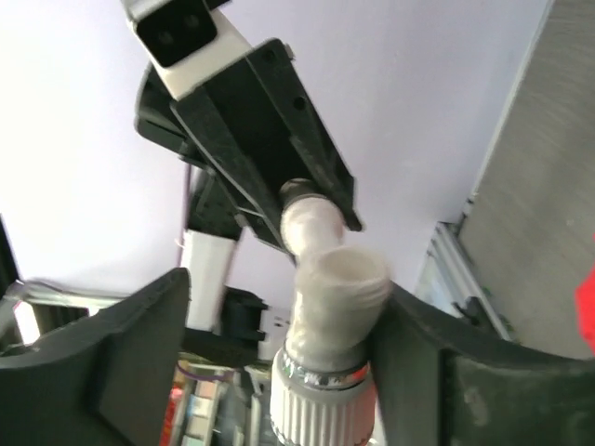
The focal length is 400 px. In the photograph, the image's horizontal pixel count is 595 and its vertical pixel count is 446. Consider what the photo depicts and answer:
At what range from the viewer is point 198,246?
0.408m

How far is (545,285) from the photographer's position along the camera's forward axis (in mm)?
502

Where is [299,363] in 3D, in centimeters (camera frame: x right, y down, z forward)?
(0.1, 4.2, 11.8)

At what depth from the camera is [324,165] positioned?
0.210 metres

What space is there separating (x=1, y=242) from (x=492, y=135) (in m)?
2.748

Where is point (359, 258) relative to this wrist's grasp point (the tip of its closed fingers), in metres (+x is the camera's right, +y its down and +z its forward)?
(0.026, -0.010, -0.038)

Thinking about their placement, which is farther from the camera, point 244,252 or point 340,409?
point 244,252

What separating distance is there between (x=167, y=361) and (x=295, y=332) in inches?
1.53

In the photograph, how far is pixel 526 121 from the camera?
580 mm

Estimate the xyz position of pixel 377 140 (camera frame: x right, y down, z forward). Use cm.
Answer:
(14.7, -15.1, 75.0)

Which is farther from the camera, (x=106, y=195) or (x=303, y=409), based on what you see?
(x=106, y=195)

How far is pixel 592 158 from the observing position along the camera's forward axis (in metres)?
0.450

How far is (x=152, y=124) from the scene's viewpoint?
1.056 ft

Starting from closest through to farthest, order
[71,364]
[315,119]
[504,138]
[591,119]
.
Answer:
1. [71,364]
2. [315,119]
3. [591,119]
4. [504,138]

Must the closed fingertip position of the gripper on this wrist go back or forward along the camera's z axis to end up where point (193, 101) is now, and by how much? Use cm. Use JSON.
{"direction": "forward", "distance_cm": 7.8}

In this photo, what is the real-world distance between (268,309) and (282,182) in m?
0.353

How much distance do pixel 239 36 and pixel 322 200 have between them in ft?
0.430

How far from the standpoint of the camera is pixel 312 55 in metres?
0.671

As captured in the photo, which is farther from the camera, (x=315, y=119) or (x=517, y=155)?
(x=517, y=155)

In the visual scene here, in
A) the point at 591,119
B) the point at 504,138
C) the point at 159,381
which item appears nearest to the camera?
the point at 159,381

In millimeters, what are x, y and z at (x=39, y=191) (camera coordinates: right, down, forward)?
(-530, -64, 798)

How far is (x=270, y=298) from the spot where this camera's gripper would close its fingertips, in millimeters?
811

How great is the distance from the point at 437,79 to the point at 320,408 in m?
0.689

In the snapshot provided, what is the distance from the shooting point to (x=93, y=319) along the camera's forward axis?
9.3 centimetres

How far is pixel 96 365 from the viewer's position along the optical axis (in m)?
0.072

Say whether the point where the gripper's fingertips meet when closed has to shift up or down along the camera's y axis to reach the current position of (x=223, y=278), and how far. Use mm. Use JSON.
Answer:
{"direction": "down", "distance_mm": 43}

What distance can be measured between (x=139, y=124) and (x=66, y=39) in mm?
472
